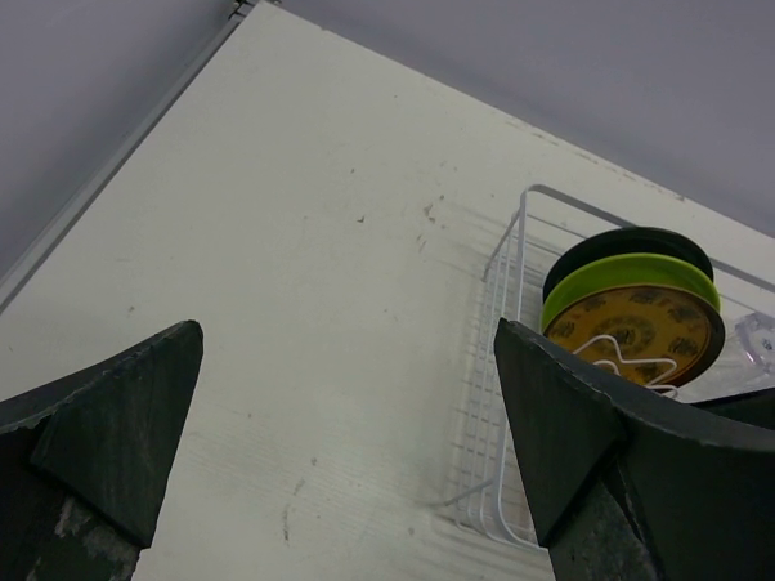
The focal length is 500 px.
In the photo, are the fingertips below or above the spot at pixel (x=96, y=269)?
Below.

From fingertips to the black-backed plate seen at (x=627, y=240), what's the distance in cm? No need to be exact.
38

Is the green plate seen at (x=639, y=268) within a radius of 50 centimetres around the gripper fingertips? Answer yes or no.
Yes.

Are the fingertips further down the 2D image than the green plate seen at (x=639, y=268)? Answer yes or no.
Yes.

